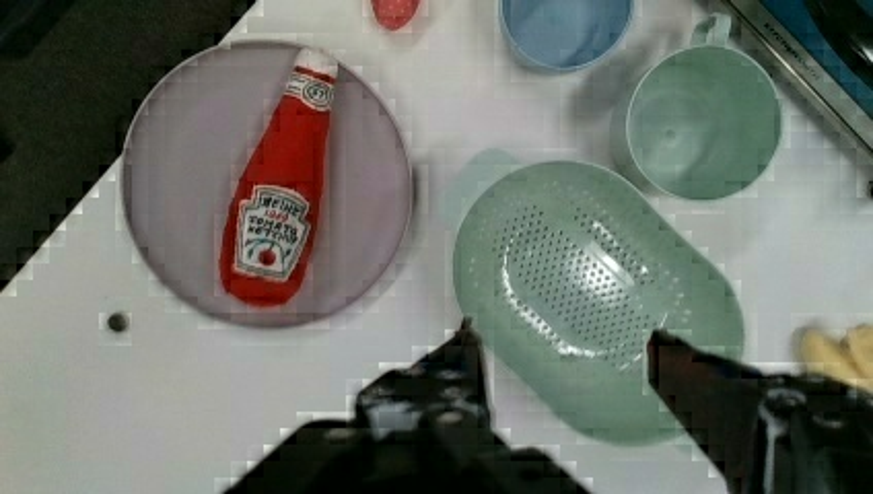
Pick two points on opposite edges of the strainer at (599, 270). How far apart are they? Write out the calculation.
Real span ≈ 17.5 cm
Edge pixels: (509, 364), (655, 213)
Span in pixels = √((655 − 509)² + (364 − 213)²) = 210 px
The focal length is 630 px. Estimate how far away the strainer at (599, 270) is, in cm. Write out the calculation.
Depth = focal length × real span / span in pixels = 630 × 17.5 / 210 = 52.5 cm
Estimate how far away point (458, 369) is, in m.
0.13
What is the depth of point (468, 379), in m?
0.13
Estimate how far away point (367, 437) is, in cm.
10.5
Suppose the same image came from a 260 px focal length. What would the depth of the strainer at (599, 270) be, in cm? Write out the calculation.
Depth = focal length × real span / span in pixels = 260 × 17.5 / 210 = 21.7 cm
